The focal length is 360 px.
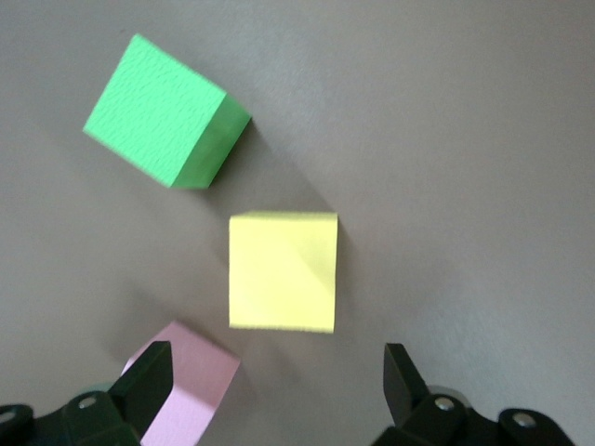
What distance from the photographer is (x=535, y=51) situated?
0.755 ft

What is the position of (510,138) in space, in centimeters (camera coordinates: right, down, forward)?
(14.0, -5.8, 23.7)

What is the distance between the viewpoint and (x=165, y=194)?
262mm

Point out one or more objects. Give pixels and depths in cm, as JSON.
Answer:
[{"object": "loose pink block", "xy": [187, 385], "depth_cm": 22.1}, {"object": "loose yellow block", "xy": [284, 271], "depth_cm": 20.0}, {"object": "green block", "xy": [163, 111], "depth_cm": 19.4}]

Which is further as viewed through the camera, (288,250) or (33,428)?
(288,250)

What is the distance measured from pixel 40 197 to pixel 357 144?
0.240 metres

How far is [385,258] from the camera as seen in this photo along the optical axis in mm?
254

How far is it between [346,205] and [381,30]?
0.118 m

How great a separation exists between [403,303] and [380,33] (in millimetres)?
184

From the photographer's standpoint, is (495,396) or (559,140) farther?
(495,396)

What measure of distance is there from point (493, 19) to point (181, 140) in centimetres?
21.1

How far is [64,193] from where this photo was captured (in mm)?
269

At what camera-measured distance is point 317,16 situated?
0.784 feet

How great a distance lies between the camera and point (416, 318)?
0.841 ft

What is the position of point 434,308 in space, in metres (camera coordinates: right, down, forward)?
(0.095, 0.057, 0.254)

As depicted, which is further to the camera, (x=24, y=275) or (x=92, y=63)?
(x=24, y=275)

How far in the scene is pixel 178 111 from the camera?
19.3 cm

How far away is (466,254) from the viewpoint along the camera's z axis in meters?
0.248
